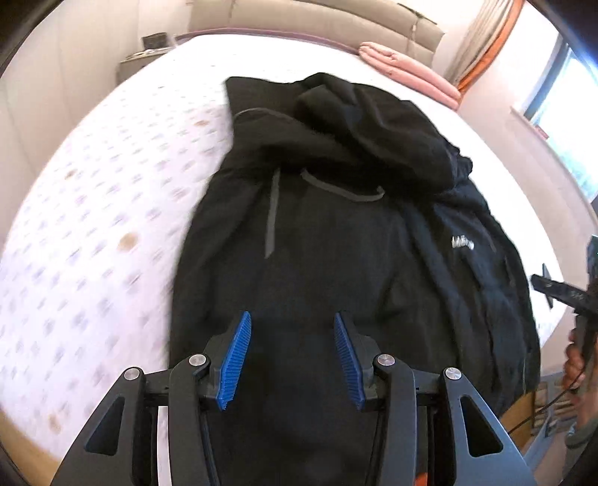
Q: Point to the pink quilt. (Use 'missing' if it's out of view.)
A: x=411, y=73
Q: How far into the scene is the point at x=401, y=122, counting from the camera, in inches? Round it. Just the number.
A: 9
Q: Estimate the camera's range to the point at x=304, y=152. Use inches. Round it. Just the number.
A: 9
Q: Give the pixel coordinates of the black jacket. (Use 'missing' if it's out of view.)
A: x=329, y=232
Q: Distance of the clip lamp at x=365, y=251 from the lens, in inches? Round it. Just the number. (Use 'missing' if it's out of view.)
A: missing
